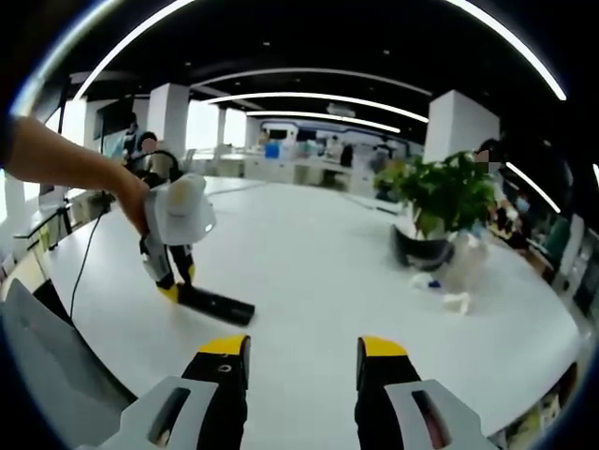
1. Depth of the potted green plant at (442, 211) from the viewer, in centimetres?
I'd say 39.9 cm.
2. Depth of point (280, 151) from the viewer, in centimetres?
I'd say 321.3 cm.
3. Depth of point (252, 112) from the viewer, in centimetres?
I'd say 437.7 cm.
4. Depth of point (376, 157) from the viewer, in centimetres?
I'd say 288.5 cm.
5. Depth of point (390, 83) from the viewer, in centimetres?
I'd say 246.2 cm.
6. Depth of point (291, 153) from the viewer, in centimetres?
I'd say 319.4 cm.
